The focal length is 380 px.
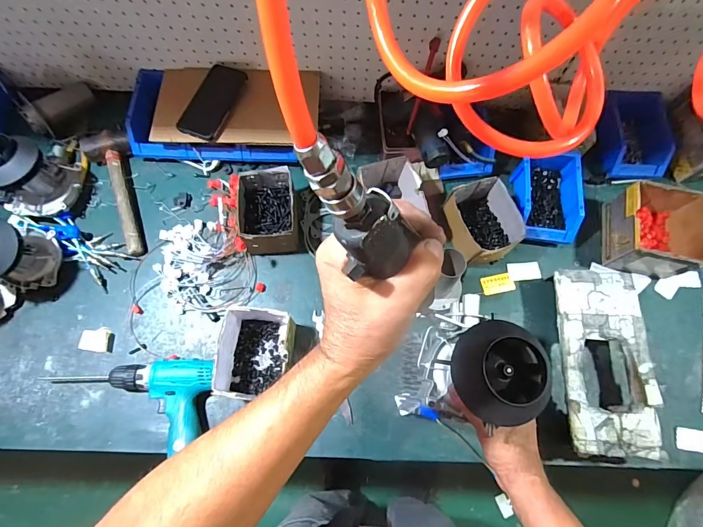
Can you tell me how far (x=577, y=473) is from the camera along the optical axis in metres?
1.348

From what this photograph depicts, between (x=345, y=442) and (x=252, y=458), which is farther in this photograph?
(x=345, y=442)

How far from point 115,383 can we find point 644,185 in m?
1.046

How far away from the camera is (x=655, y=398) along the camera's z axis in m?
0.633

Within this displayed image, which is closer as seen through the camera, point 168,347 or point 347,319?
point 347,319

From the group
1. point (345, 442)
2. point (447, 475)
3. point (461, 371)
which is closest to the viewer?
point (461, 371)

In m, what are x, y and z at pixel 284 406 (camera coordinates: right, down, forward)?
(-0.049, 0.106, 0.279)

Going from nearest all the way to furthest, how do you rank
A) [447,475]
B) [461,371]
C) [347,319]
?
[347,319] < [461,371] < [447,475]

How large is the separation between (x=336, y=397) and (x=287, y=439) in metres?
0.047

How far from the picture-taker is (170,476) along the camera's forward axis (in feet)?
0.906

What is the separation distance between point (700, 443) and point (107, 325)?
110.6cm

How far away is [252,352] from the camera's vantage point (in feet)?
2.307

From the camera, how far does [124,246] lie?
0.759m

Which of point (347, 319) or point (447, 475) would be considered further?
point (447, 475)

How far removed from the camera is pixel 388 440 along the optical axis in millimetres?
664

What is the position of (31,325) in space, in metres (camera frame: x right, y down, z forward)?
(-0.603, 0.117, 0.712)

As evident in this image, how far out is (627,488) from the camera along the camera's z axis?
131.7 cm

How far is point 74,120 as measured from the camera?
831mm

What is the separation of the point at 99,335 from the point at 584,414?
862 mm

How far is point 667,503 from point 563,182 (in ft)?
4.158

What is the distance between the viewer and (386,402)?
2.238 feet

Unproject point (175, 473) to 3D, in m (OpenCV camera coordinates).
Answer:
(-0.129, 0.154, 0.276)

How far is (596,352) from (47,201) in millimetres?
1114
